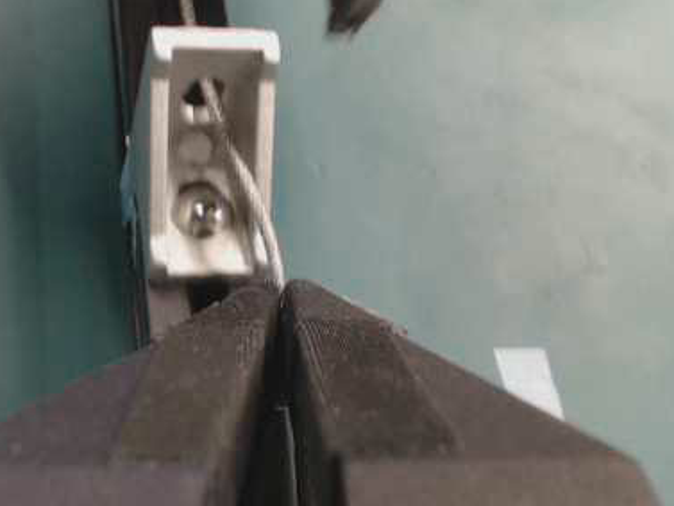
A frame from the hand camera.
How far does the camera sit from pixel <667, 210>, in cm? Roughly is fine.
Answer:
The camera is 26 centimeters from pixel <667, 210>.
